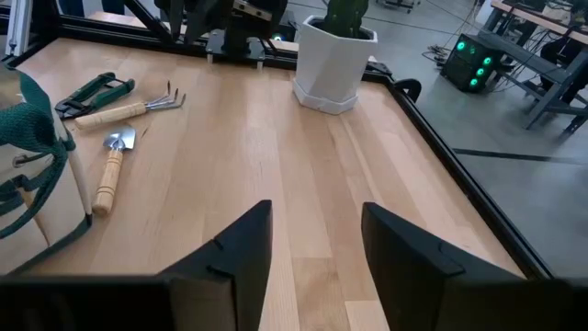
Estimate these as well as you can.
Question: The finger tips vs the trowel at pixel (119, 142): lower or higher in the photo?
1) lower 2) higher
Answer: 1)

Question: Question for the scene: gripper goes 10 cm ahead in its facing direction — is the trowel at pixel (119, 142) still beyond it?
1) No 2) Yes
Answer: 2)

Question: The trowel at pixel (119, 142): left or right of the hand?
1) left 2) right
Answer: 1)

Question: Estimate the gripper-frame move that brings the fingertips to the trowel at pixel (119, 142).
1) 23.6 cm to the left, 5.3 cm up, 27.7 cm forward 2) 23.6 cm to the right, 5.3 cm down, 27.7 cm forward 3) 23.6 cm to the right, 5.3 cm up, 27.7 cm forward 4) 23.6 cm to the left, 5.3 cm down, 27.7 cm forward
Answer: 4)

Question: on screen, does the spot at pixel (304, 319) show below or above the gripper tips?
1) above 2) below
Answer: 2)

